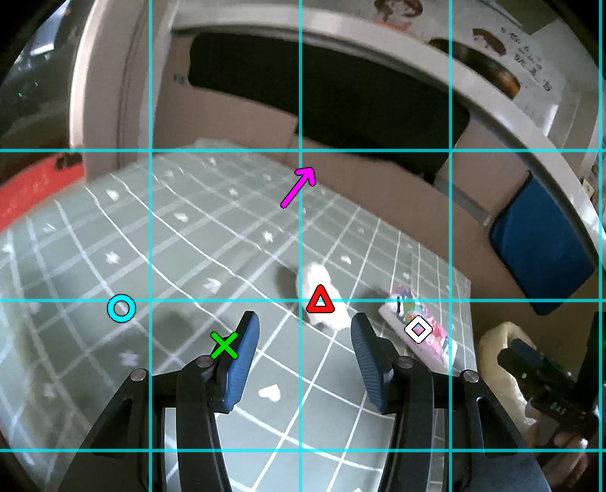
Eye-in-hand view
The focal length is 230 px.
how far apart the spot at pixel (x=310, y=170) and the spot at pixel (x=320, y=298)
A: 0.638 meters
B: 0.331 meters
B
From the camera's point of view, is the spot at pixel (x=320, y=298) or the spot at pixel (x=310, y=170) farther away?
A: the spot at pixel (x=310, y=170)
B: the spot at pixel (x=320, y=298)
A
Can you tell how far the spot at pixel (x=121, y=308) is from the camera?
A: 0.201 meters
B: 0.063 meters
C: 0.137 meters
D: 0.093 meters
C
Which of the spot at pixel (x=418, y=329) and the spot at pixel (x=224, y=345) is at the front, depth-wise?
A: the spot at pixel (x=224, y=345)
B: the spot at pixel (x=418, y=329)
A
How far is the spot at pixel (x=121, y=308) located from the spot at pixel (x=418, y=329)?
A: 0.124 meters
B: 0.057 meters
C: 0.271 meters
C
